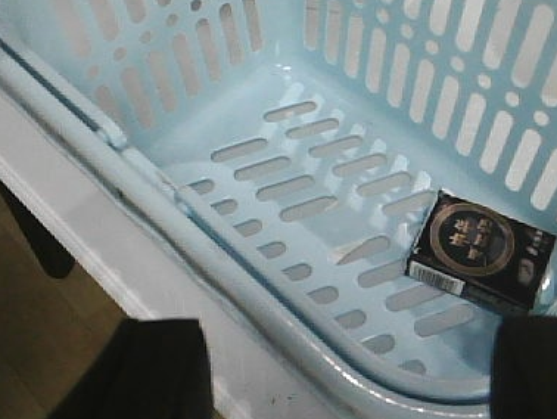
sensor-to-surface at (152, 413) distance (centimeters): 9.0
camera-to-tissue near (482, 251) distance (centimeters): 40.3
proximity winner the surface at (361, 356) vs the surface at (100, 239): surface at (361, 356)
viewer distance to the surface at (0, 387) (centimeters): 123.6
